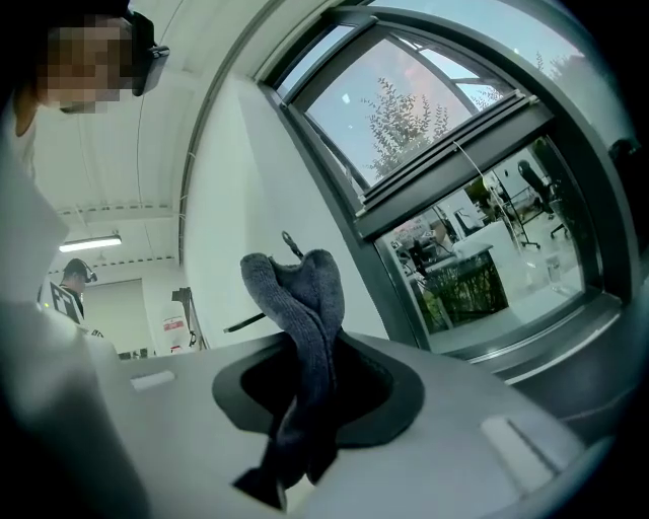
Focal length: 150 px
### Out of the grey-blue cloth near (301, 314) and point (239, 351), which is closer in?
I'd say point (239, 351).

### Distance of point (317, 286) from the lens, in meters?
About 0.096 m from the camera.

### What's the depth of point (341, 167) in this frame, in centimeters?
It's 52.6 cm away.

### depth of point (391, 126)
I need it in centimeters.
Estimated at 42.0 cm.

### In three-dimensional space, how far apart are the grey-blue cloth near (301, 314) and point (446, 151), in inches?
Best guess: 19.9 in.

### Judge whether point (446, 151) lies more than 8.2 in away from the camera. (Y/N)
Y

